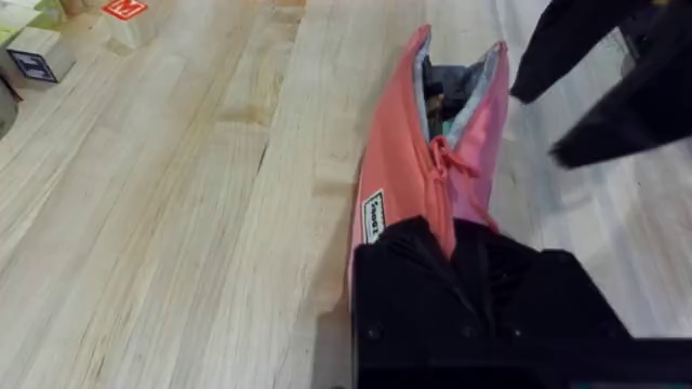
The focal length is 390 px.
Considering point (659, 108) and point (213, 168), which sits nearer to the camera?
point (659, 108)

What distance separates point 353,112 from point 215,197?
0.469ft

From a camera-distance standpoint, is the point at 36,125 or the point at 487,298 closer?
the point at 487,298

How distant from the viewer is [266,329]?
244 mm

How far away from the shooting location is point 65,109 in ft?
1.05

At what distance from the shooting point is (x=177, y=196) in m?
0.29

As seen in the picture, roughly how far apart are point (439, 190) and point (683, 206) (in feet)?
0.93

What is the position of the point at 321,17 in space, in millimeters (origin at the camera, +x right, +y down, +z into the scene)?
(-23, -196, 428)

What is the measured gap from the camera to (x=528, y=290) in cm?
11.7

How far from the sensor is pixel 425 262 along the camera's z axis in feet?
0.43

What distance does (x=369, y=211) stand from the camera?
0.24m

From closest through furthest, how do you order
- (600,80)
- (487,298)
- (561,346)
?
(561,346) → (487,298) → (600,80)

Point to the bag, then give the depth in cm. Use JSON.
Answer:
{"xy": [416, 185], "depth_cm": 20.8}

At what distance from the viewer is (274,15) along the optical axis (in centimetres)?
41.9

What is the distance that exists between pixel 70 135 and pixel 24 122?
0.130ft

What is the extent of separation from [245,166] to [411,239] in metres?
0.20

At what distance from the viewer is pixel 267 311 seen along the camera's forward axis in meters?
0.25

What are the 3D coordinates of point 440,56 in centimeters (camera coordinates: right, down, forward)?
(10.3, -14.9, 41.4)
